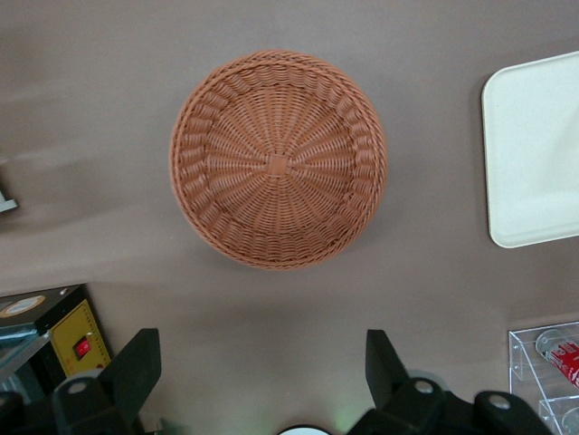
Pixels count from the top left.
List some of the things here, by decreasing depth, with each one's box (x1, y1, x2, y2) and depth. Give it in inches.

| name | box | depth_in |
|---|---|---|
| clear acrylic box | [508, 322, 579, 435] | 24.5 |
| round wicker basket | [170, 51, 387, 269] | 20.1 |
| white plastic tray | [482, 52, 579, 247] | 19.4 |
| black and yellow device | [0, 285, 110, 402] | 19.4 |

